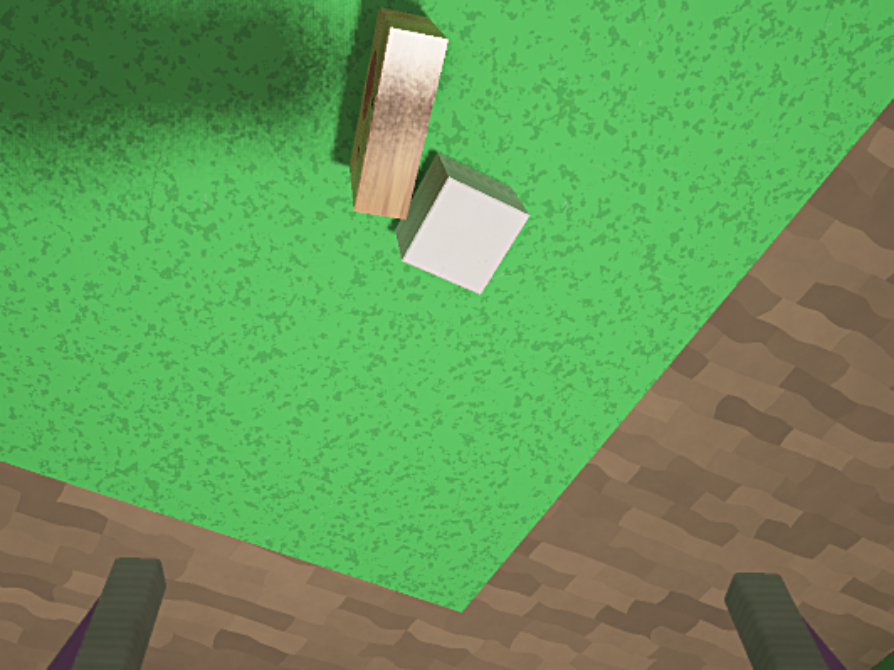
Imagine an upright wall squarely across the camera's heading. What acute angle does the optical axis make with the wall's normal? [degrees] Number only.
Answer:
58
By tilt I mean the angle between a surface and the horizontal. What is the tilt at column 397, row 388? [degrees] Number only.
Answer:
0
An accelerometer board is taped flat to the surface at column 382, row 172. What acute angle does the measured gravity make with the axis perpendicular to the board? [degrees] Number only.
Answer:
0
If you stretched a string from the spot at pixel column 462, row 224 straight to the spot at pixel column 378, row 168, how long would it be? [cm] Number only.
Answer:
6
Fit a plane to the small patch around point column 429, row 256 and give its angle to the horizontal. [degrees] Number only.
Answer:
0
